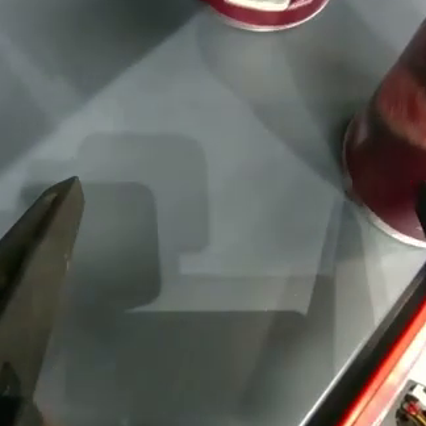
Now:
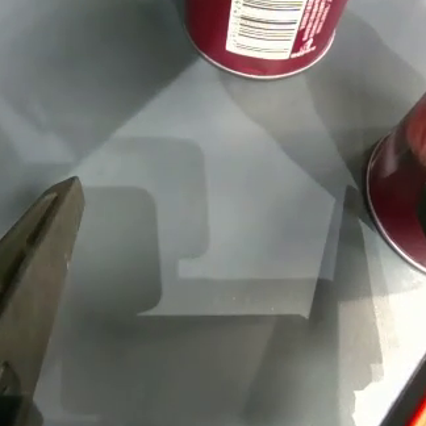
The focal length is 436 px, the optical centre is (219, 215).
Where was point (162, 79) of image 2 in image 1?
[165, 29]
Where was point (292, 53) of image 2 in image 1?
[290, 4]
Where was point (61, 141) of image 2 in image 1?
[67, 83]
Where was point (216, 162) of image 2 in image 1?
[214, 107]
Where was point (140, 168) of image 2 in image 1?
[142, 111]
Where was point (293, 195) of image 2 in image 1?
[287, 139]
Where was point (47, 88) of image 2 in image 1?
[55, 34]
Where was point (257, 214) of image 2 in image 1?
[252, 156]
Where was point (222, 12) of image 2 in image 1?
out of view
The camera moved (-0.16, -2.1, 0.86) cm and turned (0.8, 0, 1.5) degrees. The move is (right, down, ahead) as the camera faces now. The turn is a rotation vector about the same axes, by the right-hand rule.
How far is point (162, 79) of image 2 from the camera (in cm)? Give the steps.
Match in image 1: (165, 29)
Lens distortion: small
Corrected for the turn = (165, 29) rotated by (-0.8, 0, -1.5) degrees = (161, 38)
Shift in y = 38 − 79 = -41 px
Pixels from centre = 38 − 215 = -177 px
Depth = (focal length × move down − pixels from centre × move ahead) / shift = (436 × (-2.1) − (-177) × 0.86) / (-41) = (-915.6 − (-152.22)) / (-41) = -763.38 / (-41) = 18.6 cm
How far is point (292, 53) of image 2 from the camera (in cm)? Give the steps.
Match in image 1: (290, 4)
Lens distortion: small
Corrected for the turn = (290, 4) rotated by (-0.8, 0, -1.5) degrees = (284, 10)
Shift in y = 10 − 53 = -43 px
Pixels from centre = 10 − 215 = -205 px
Depth = (focal length × move down − pixels from centre × move ahead) / shift = (436 × (-2.1) − (-205) × 0.86) / (-43) = (-915.6 − (-176.3)) / (-43) = -739.3 / (-43) = 17.2 cm
